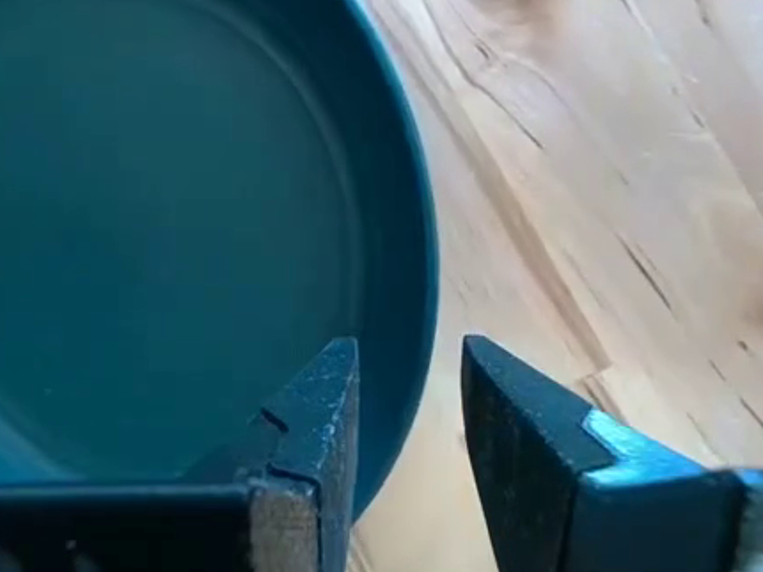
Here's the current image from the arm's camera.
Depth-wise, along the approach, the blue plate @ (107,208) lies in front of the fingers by 7 centimeters.
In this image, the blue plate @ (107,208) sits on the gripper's left.
